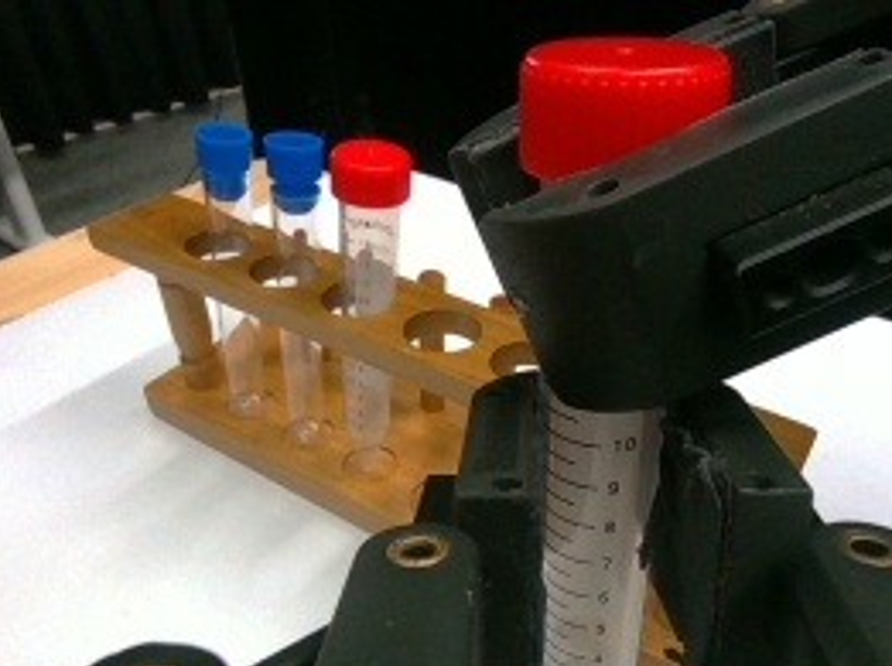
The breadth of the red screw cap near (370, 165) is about 0.02m.
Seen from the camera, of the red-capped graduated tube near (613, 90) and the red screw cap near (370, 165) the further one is the red screw cap.
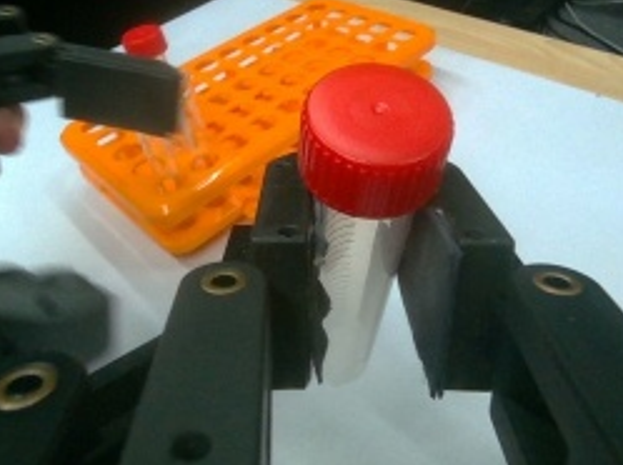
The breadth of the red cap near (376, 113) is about 0.02m.
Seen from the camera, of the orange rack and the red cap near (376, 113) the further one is the orange rack.
